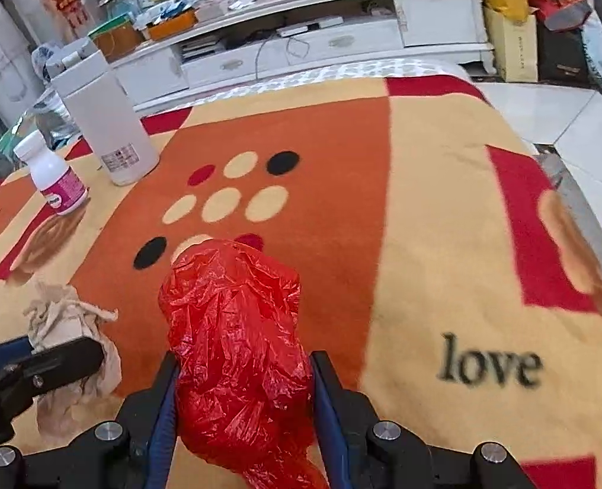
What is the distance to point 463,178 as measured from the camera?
248mm

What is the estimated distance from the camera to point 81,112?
0.314m

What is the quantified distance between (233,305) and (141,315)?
0.148 metres

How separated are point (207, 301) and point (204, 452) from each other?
48mm

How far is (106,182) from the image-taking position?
1.312ft

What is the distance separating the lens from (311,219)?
0.252 metres

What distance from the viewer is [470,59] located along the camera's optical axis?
4.651ft

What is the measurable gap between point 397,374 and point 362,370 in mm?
17

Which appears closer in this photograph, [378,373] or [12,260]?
[378,373]

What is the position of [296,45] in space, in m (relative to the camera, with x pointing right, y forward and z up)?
(0.012, 1.521, 0.921)

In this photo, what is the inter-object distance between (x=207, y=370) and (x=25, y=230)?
0.449 m

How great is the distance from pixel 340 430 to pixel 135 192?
348 mm

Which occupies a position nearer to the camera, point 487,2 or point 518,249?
point 518,249

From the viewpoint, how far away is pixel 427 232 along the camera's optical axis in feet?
0.724

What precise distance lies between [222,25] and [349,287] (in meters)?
1.668

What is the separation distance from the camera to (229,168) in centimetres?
32.6

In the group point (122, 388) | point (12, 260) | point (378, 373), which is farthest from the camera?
point (12, 260)

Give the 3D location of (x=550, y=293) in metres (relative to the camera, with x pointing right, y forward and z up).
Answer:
(0.143, 0.170, -0.024)

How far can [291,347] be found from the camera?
10.7 cm

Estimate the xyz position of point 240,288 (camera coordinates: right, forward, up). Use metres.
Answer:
(-0.019, 0.117, -0.014)

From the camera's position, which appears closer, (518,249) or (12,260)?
(518,249)

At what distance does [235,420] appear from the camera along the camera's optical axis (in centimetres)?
9.1

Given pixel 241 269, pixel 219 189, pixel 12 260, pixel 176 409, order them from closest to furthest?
1. pixel 176 409
2. pixel 241 269
3. pixel 219 189
4. pixel 12 260
